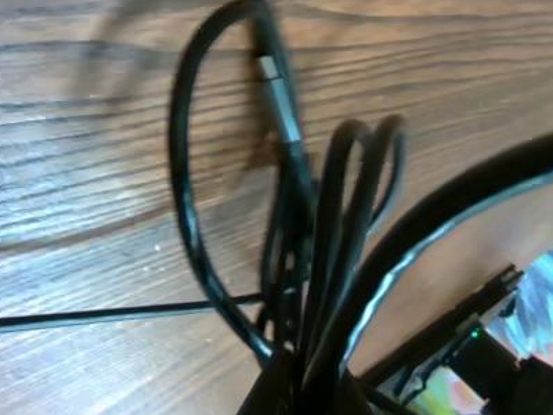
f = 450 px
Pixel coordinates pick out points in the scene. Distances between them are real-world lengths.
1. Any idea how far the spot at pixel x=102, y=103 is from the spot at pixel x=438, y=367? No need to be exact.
approx. 0.47 m
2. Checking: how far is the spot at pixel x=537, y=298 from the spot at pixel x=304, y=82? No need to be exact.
approx. 1.09 m
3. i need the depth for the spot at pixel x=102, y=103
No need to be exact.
approx. 0.12 m
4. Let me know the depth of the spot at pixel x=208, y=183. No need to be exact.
approx. 0.17 m
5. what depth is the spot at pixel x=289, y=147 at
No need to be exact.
approx. 0.17 m
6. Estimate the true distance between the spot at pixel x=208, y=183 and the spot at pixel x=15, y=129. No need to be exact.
approx. 0.06 m
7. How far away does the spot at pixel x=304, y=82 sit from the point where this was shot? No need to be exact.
approx. 0.16 m
